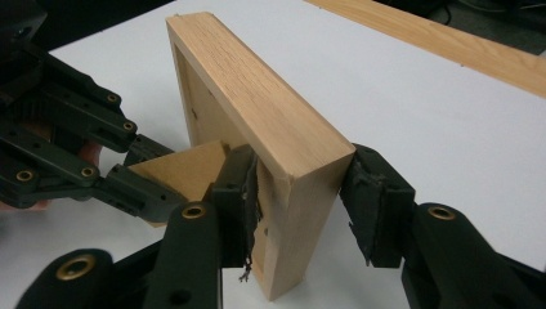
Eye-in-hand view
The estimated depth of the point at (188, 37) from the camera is 144 mm.
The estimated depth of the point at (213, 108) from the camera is 152 mm.
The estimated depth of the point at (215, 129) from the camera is 163 mm.
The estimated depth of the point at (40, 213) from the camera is 225 mm.
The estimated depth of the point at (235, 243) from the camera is 74 mm.
